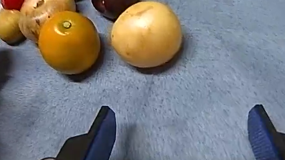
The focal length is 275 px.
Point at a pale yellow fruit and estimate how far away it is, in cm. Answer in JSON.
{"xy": [147, 33], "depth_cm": 13.7}
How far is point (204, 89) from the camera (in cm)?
14.5
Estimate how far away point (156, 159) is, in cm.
12.5
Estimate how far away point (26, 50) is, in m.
0.18
